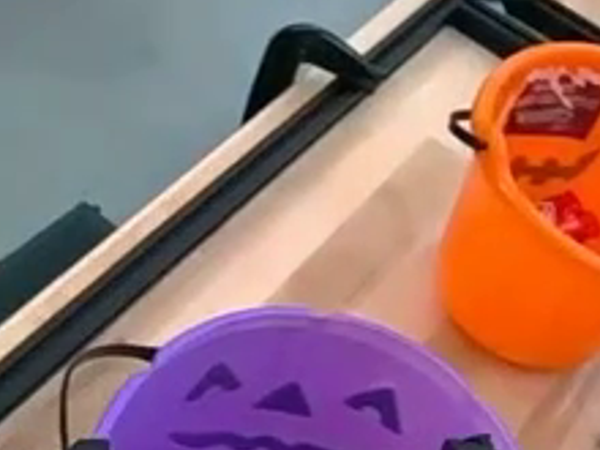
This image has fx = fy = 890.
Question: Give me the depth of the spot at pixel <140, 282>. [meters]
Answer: 0.497m

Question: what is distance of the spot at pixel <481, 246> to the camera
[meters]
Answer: 0.481m

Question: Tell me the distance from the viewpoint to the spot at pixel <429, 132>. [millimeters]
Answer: 647mm

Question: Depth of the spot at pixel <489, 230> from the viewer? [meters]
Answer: 0.470m

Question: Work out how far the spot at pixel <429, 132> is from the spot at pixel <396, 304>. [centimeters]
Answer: 15.4cm

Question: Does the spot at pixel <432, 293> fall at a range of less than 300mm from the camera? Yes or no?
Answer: no

